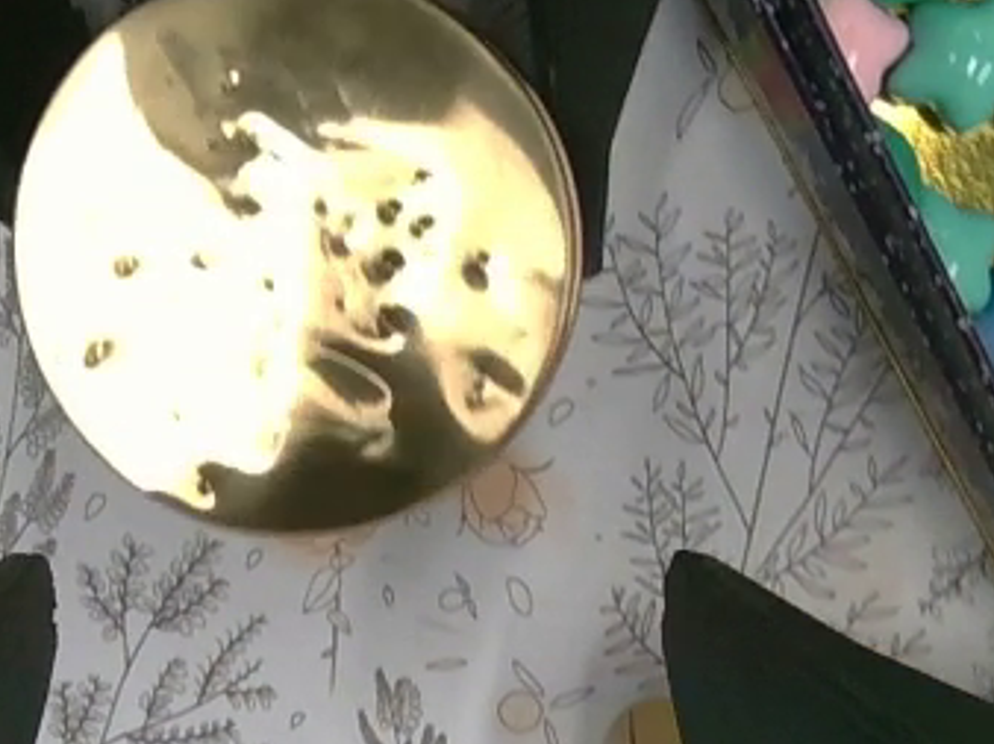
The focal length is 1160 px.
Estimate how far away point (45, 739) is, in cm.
26.4
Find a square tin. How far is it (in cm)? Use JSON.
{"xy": [919, 345], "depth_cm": 18.6}
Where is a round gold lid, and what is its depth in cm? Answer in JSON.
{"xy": [295, 245], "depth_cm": 16.4}
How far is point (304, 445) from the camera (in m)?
0.169
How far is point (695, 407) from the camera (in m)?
0.226
